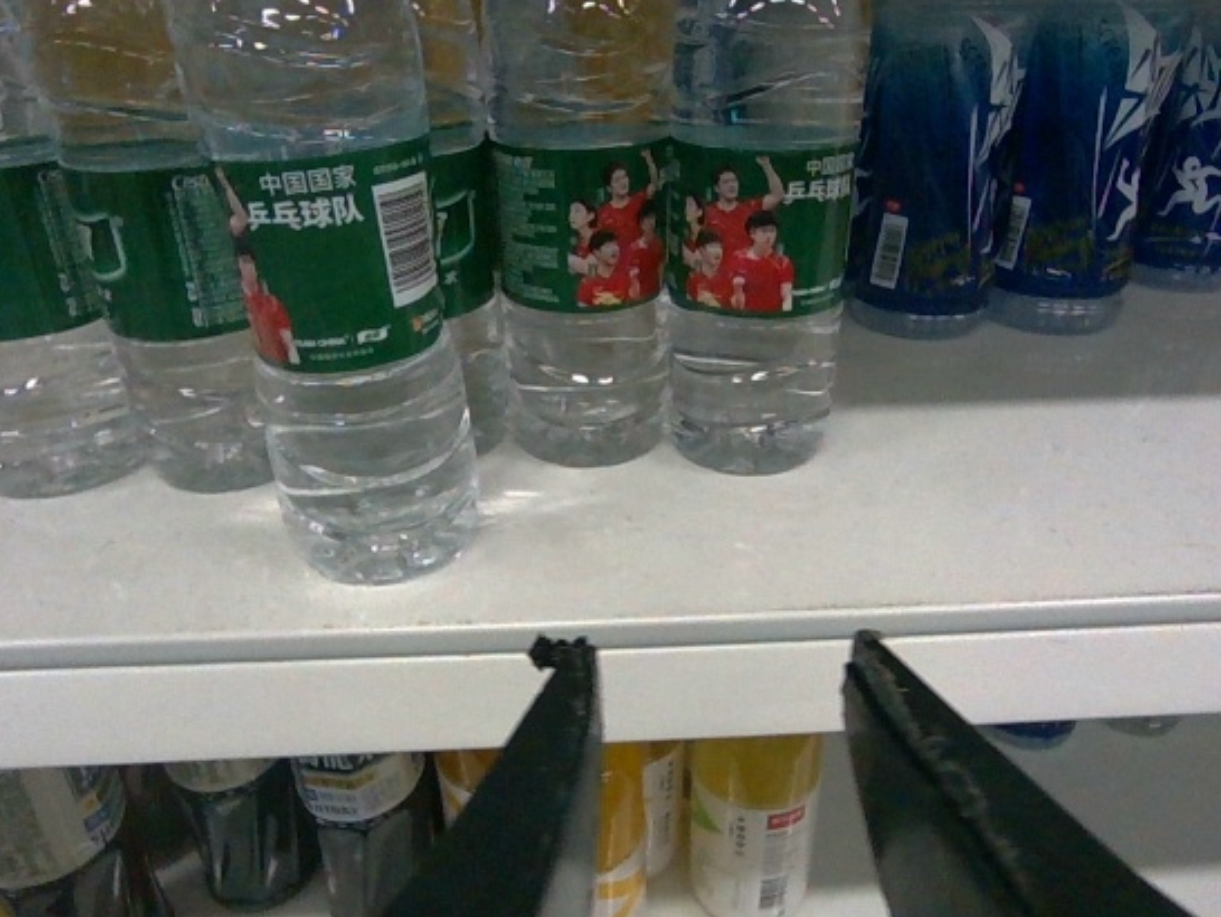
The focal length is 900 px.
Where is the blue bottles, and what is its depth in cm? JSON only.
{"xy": [1061, 130], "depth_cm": 42.0}
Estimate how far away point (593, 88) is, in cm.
27.4
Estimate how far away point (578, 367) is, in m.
0.320
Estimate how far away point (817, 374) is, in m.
0.321
